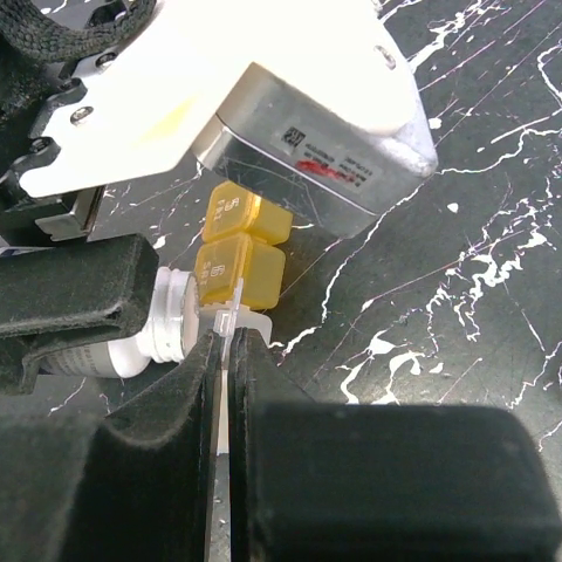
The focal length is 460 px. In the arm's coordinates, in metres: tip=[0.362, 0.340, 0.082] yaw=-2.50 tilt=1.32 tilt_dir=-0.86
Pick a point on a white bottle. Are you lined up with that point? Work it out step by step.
White bottle: pixel (168, 336)
Spot straight below the gripper: (228, 337)
Error right in the picture ≈ -0.027 m
Error up in the picture ≈ 0.006 m
Picture right, in the arm's axes = (cos(yaw), sin(yaw)) = (cos(-2.50), sin(-2.50)) = (-0.801, -0.598)
Picture up, in the arm's axes = (-sin(yaw), cos(yaw)) = (0.598, -0.801)
Move = error right × picture right + error up × picture up = -0.027 × (-0.801, -0.598) + 0.006 × (0.598, -0.801) = (0.025, 0.011) m
Target = tip + move = (0.362, 0.340) + (0.025, 0.011) = (0.387, 0.351) m
Length of the move = √(0.025² + 0.011²) = 0.027 m
Lined up (within 0.02 m)? 0.027 ≥ 0.02, so no
